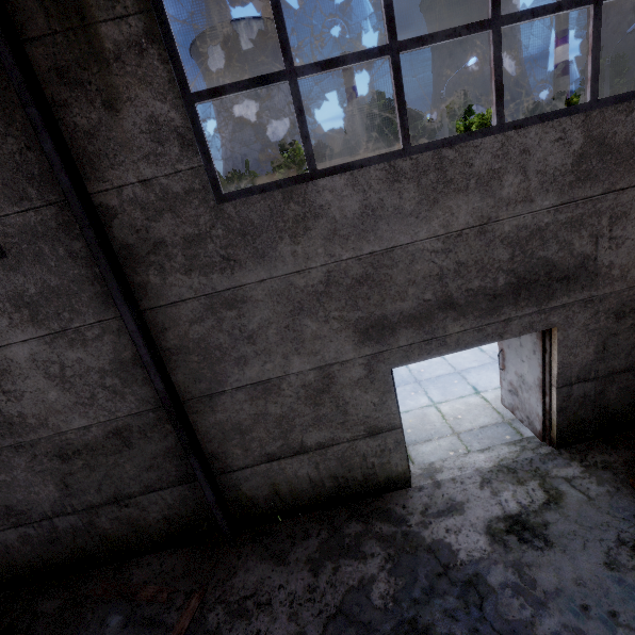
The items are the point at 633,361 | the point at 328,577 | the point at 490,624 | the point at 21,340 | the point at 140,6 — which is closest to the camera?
the point at 140,6

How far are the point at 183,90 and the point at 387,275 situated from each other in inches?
117

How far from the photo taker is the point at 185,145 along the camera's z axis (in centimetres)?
365

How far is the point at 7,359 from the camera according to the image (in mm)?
4223

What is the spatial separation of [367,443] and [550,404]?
2944 millimetres

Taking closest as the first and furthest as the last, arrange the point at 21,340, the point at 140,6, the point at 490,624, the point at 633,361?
1. the point at 140,6
2. the point at 490,624
3. the point at 21,340
4. the point at 633,361

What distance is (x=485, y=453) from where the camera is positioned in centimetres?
578

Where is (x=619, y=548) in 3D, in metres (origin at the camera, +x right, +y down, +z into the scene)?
(3.59, 2.75, 3.99)

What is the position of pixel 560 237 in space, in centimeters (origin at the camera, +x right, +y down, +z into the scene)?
(309, -102, 432)

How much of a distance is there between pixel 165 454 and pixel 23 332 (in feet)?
7.72

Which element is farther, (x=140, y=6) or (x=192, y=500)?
(x=192, y=500)

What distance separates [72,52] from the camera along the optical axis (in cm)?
332

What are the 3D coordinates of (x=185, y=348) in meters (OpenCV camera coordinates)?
(-1.68, 0.41, 4.37)

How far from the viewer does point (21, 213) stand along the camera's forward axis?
3723 mm

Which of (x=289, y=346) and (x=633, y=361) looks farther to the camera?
(x=633, y=361)

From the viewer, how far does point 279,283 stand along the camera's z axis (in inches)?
166

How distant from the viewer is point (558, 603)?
365cm

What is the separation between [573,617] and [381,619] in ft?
6.59

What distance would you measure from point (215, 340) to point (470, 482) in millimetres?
4440

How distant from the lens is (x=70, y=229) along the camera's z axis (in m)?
3.81

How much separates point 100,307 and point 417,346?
403 centimetres

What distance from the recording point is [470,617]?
372 cm

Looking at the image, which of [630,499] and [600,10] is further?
[630,499]
